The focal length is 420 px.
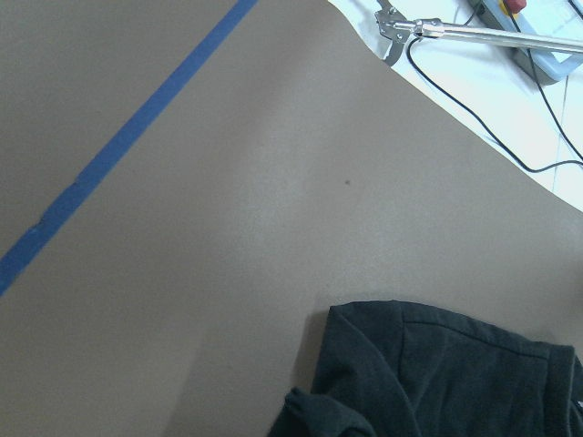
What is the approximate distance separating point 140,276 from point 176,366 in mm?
45

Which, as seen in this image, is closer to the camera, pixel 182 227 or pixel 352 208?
pixel 182 227

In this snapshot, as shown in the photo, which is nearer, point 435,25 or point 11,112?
point 11,112

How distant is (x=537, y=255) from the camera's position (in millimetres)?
325

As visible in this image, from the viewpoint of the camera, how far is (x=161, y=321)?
0.655 ft

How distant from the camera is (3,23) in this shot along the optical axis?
0.218 meters

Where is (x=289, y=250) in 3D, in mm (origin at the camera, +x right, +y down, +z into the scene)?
(-2, 17, 240)

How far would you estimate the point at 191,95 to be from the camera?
249 mm

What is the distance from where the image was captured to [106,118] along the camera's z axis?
22.2cm

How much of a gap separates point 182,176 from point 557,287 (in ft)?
0.943

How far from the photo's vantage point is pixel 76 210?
0.660ft

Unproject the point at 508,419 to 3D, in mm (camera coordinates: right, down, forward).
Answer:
(134, 123, 260)

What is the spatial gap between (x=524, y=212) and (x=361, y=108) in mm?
157

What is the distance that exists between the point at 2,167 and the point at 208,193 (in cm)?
9.6

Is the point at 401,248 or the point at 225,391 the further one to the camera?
the point at 401,248

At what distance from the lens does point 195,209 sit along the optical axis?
0.739 feet

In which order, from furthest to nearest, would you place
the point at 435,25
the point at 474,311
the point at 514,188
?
the point at 435,25
the point at 514,188
the point at 474,311

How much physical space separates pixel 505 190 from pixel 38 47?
12.96 inches

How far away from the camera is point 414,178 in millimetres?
299

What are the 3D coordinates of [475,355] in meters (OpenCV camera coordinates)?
(0.114, 0.084, 0.263)

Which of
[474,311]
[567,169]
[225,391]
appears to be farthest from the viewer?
[567,169]

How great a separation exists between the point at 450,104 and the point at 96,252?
0.458m

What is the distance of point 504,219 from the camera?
0.324 m
